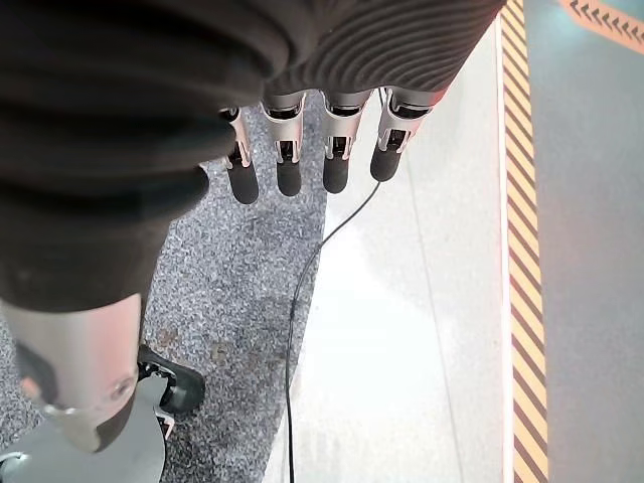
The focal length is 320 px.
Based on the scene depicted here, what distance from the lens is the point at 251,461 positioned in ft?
1.655

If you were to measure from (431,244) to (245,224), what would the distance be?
0.407 meters

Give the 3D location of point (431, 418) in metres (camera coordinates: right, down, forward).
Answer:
(0.235, 0.302, 0.609)

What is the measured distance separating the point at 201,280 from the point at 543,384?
75.0 centimetres

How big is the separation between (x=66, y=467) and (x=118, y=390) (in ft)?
0.542

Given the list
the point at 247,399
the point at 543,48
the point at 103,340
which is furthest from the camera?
the point at 543,48

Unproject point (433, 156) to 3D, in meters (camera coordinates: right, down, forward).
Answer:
(0.300, -0.244, 0.761)

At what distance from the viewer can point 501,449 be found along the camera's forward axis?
63.8cm

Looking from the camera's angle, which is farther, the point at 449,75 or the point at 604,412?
the point at 604,412

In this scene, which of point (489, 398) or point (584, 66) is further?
point (584, 66)

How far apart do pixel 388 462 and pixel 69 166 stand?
0.671 m

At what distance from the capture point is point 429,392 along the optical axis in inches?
24.37

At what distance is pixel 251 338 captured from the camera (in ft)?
1.754

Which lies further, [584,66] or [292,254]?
[584,66]

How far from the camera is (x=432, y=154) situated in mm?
762

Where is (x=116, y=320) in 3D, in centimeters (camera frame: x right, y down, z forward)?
(-3.6, 1.2, 6.1)

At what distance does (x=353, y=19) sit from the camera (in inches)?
2.84

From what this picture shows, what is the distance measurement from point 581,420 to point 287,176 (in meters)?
0.900

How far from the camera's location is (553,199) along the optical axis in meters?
0.838

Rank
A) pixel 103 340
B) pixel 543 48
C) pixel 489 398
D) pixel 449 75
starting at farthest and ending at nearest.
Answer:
pixel 543 48, pixel 489 398, pixel 449 75, pixel 103 340

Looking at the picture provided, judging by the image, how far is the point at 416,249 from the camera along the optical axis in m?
0.689

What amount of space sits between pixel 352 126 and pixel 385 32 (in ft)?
0.243

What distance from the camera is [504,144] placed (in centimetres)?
83.5
